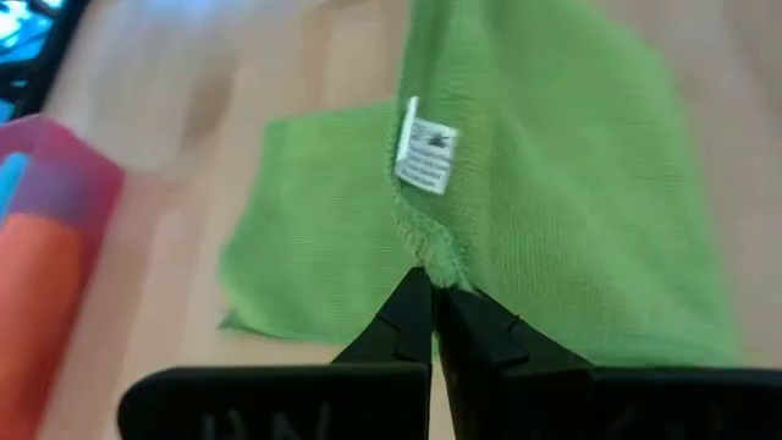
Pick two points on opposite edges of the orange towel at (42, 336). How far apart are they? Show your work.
Real span ≈ 14.0 cm
Edge pixels: (42, 218), (42, 412)
Span in pixels = 412 - 218 = 194 px
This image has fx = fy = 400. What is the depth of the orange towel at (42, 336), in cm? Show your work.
Depth = focal length × real span / span in pixels = 400 × 14.0 / 194 = 28.9 cm
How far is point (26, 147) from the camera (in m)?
0.320
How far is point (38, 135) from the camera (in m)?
0.307
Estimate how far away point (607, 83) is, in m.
0.211
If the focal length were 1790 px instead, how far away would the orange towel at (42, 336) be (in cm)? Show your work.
Depth = focal length × real span / span in pixels = 1790 × 14.0 / 194 = 129.2 cm
